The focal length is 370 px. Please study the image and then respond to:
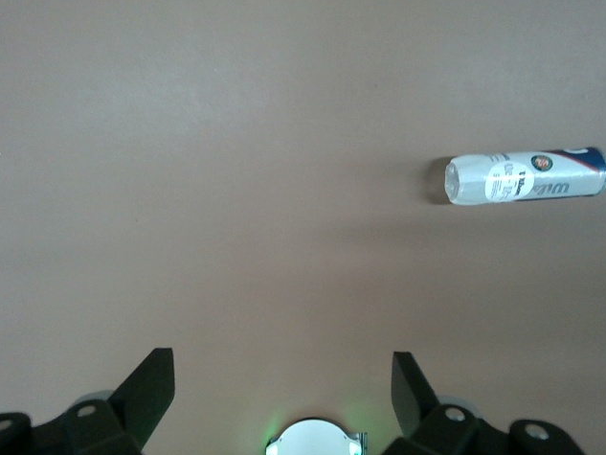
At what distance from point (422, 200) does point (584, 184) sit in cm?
22.5

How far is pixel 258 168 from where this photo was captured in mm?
594

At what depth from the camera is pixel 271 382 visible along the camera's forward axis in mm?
700

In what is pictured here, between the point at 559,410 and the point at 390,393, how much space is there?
34.0cm

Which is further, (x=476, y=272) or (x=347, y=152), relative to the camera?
(x=476, y=272)

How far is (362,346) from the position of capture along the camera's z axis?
2.225 feet

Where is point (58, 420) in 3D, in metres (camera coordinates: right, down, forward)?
(-0.069, 0.055, 0.104)

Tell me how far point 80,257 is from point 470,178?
0.642m

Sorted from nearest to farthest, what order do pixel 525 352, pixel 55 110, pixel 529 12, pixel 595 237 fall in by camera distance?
pixel 529 12, pixel 55 110, pixel 595 237, pixel 525 352

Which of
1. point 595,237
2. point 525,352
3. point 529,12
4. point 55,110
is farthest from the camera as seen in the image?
point 525,352

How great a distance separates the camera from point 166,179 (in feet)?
1.967

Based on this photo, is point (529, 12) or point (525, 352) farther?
point (525, 352)

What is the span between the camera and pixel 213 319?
0.665m

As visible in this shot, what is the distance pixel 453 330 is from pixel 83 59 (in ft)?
2.467

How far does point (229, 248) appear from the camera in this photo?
2.066ft

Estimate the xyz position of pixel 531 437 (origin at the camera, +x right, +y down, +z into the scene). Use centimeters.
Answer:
(5.8, 5.3, 9.2)

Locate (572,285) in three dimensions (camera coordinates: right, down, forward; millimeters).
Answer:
(479, 104, 645)

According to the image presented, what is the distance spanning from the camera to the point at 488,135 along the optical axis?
58.0 cm

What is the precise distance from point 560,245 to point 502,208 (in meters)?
0.129

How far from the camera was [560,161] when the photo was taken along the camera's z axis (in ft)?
1.723

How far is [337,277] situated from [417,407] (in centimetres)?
52.9

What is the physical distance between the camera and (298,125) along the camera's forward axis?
0.577 m
